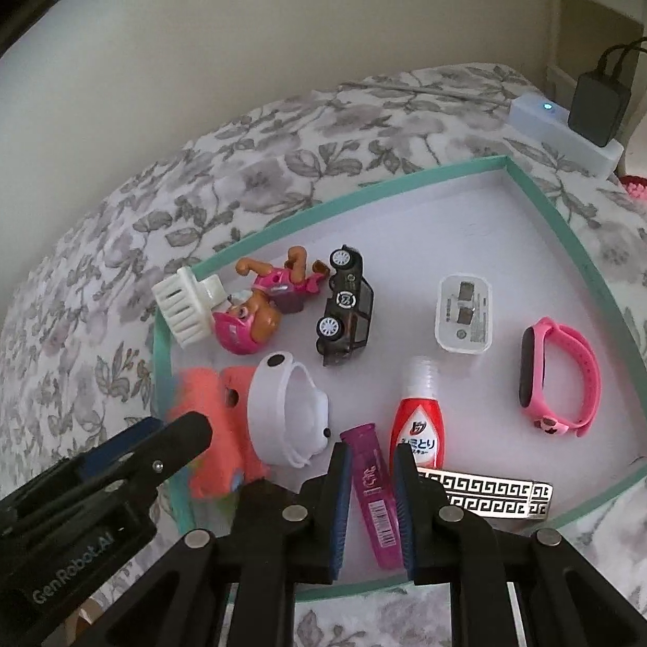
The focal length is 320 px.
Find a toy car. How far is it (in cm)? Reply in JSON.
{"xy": [343, 326], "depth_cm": 16.5}
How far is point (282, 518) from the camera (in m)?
0.077
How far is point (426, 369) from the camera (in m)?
0.164
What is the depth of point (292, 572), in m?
0.065
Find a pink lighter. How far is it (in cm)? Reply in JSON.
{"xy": [372, 486], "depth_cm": 16.0}
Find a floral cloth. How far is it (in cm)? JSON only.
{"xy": [155, 234], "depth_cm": 28.2}
